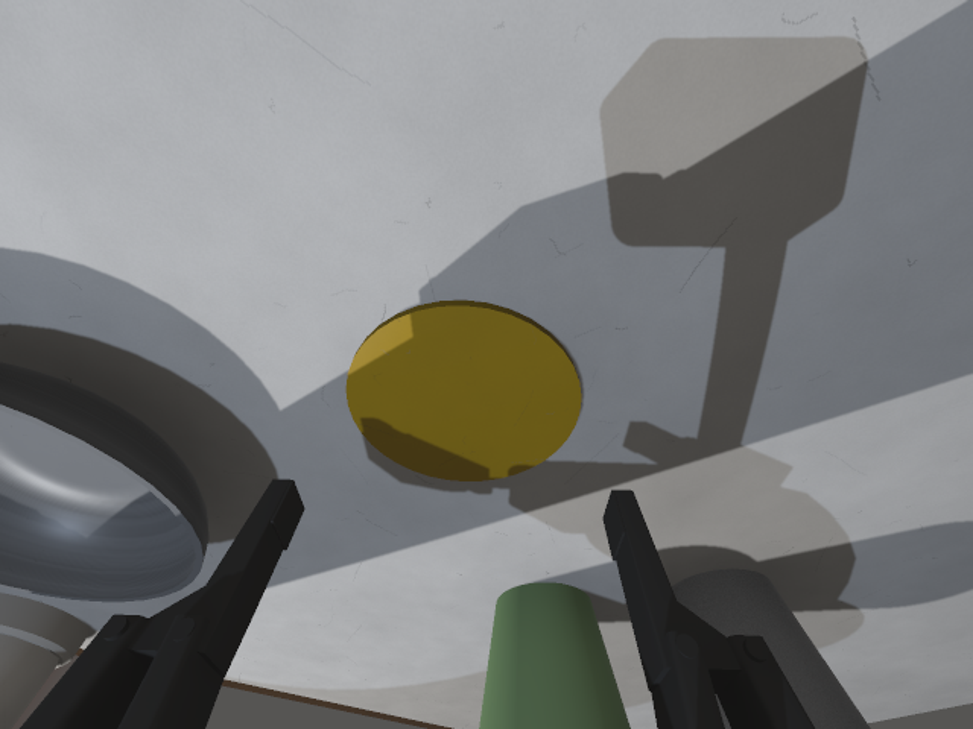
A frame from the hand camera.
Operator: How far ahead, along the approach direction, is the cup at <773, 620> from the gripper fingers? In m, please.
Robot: It's 0.019 m.
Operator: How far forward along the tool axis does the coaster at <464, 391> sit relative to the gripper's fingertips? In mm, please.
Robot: 40 mm forward.
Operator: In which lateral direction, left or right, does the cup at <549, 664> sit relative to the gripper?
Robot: The cup at <549, 664>? right.
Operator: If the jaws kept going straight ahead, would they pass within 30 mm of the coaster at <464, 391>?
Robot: Yes.
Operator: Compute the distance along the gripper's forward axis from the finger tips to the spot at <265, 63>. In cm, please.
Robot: It's 4.1 cm.
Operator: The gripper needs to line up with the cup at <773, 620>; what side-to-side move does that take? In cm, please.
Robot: Estimate: 16.0 cm to the right.
